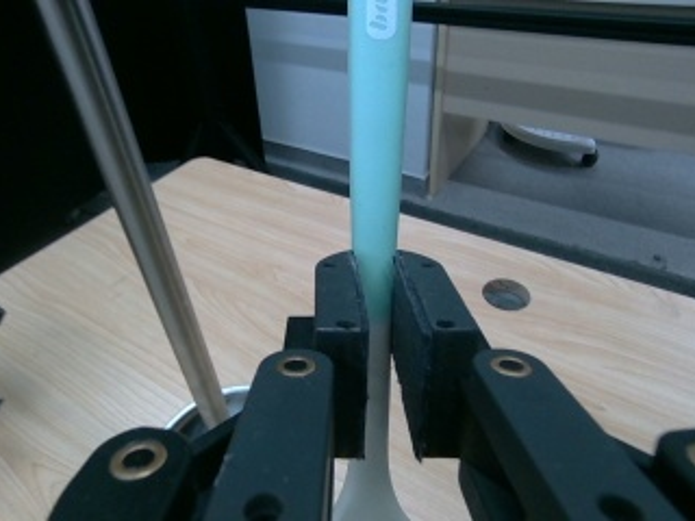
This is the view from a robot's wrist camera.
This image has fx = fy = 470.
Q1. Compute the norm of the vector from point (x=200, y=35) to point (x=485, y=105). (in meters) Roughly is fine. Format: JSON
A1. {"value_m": 0.9}

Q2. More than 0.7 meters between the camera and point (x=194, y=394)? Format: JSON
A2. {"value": false}

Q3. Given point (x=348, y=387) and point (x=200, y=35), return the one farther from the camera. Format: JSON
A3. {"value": "point (x=200, y=35)"}

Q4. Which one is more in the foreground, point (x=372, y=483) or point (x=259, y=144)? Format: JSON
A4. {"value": "point (x=372, y=483)"}

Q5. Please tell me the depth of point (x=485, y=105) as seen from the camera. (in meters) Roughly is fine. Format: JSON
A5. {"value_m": 1.5}

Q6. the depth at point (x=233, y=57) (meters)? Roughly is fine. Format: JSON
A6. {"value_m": 1.6}

